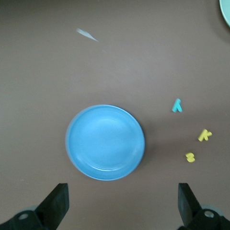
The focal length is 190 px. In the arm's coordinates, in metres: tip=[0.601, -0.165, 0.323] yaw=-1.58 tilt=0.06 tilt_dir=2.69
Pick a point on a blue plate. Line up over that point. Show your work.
Blue plate: pixel (105, 142)
Going straight down, the gripper lands at: (134, 124)
Offset right in the picture ≈ -0.078 m
Offset up in the picture ≈ -0.050 m
Picture right, in the arm's axes = (cos(yaw), sin(yaw)) = (cos(-1.58), sin(-1.58)) = (-0.009, -1.000)
Picture up, in the arm's axes = (-sin(yaw), cos(yaw)) = (1.000, -0.009)
Move = offset right · picture right + offset up · picture up = -0.078 · (-0.009, -1.000) + (-0.050) · (1.000, -0.009) = (-0.049, 0.078) m
Target = tip + move = (0.601, -0.165) + (-0.049, 0.078) = (0.552, -0.087) m
Distance to move = √((-0.049)² + 0.078²) = 0.092 m
Lined up before the move (within 0.02 m)? 0.092 ≥ 0.02, so no
